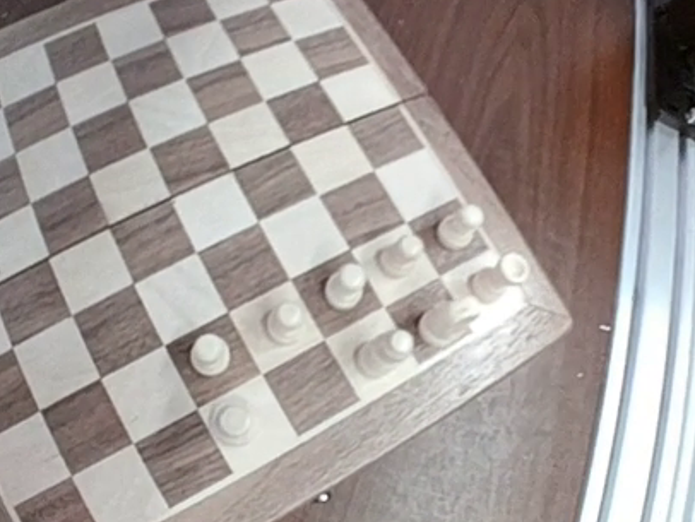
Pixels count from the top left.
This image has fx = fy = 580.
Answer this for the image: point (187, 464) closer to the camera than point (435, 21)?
Yes
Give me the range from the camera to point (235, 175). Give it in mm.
261 millimeters
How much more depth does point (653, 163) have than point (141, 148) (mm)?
88 millimeters
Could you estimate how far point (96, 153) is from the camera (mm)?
253 millimeters
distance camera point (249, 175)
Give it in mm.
262 millimeters
